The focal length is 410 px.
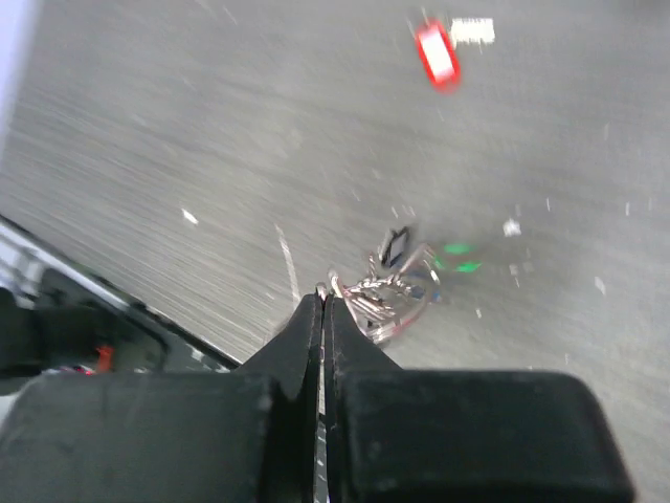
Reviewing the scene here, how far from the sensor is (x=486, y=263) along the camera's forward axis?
27.9 centimetres

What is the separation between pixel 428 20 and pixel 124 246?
1.104ft

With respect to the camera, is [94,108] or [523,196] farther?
[94,108]

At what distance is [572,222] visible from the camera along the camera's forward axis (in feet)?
0.848

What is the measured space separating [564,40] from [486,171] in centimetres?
9.2

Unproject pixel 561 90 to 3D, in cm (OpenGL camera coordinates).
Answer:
(14.8, 10.5, -25.9)

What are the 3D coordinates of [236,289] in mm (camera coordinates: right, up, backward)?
(-81, -29, -355)

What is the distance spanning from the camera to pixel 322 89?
0.321m

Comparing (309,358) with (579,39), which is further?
(579,39)

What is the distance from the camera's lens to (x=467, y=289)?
284mm

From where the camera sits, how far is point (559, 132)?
260 millimetres

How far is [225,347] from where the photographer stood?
0.361m

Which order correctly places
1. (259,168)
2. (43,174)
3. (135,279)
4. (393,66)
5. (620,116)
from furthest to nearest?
(43,174) > (135,279) > (259,168) > (393,66) > (620,116)

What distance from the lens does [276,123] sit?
1.104 ft

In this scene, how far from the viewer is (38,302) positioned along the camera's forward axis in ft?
1.459

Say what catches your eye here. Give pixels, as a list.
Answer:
- thin silver wire keyring (361, 294)

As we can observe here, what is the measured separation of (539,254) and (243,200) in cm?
23.1

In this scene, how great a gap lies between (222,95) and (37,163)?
254 mm
